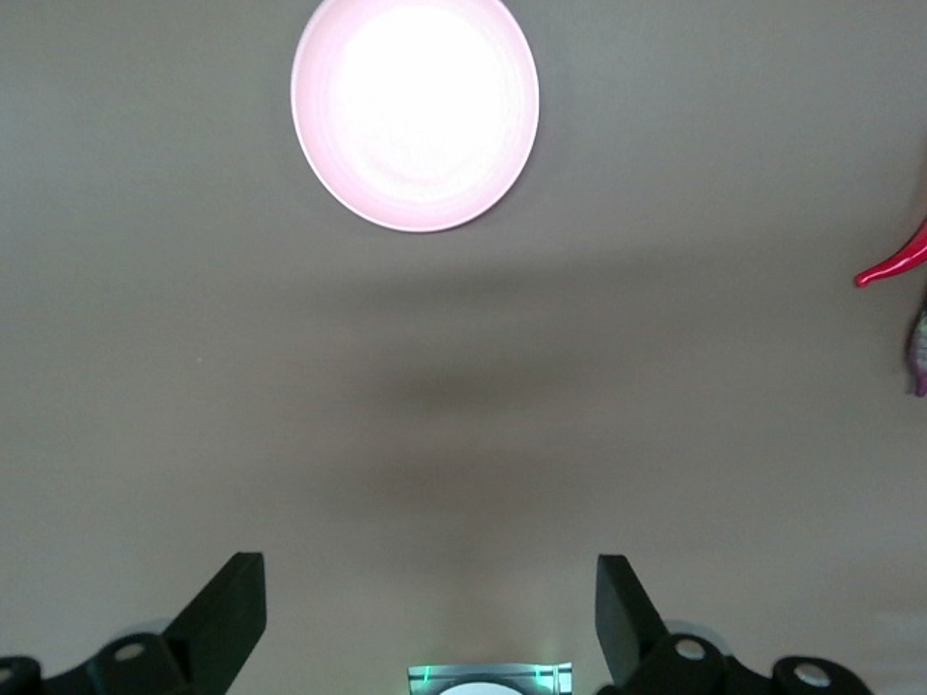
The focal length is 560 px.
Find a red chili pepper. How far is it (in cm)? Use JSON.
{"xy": [887, 268], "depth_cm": 48.6}
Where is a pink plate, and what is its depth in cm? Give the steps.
Pixel: (413, 94)
Opposite edges: (293, 115), (538, 115)
Size in the image = 538 - 293 = 245 px
Actual size ≈ 19.6 cm
Depth = focal length · actual size / size in the image = 560 · 19.6 / 245 = 44.8 cm
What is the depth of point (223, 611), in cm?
12.5
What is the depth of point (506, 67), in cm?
44.0
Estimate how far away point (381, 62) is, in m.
0.44
